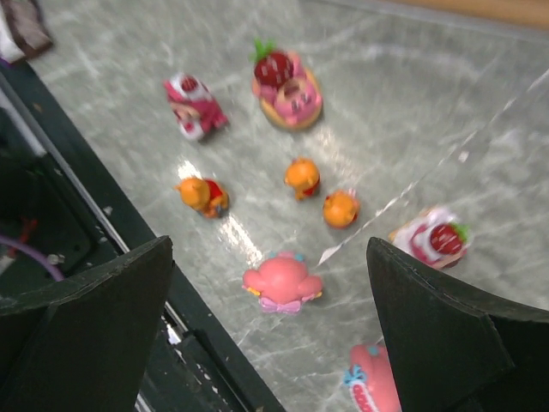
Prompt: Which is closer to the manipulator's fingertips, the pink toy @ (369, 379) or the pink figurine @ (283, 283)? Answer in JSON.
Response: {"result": "pink figurine"}

